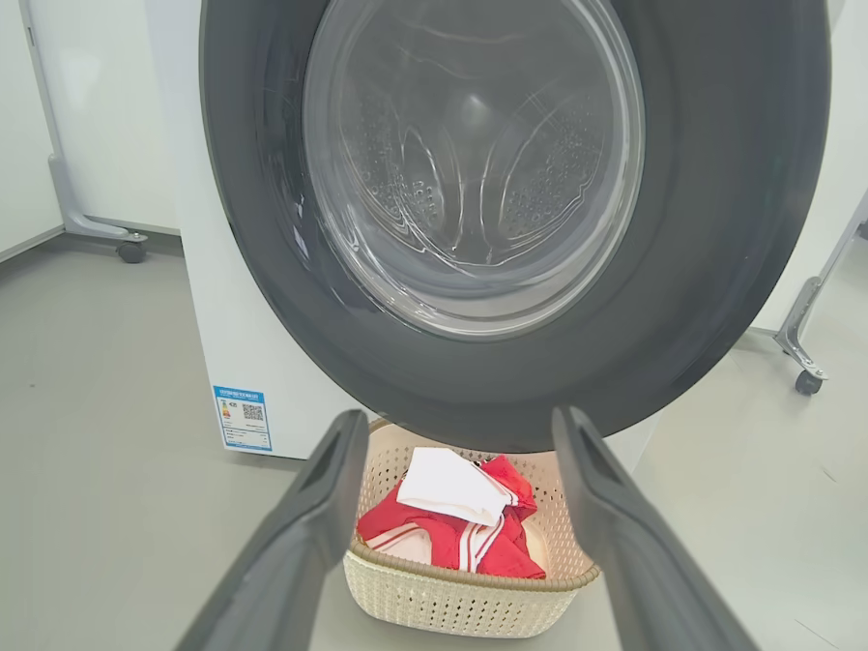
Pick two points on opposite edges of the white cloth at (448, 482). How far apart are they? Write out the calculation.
True size ≈ 12.3 cm
Opposite edges: (408, 471), (512, 500)
Apparent size = √((512 − 408)² + (500 − 471)²) = 108 px
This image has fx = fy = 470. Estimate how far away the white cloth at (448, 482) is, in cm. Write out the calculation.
Depth = focal length × true size / apparent size = 470 × 12.3 / 108 = 53.5 cm
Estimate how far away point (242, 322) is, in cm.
56.6
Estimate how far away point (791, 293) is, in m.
1.148
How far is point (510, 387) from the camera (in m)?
0.399
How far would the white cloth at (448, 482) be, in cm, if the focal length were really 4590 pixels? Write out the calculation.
Depth = focal length × true size / apparent size = 4590 × 12.3 / 108 = 522.8 cm
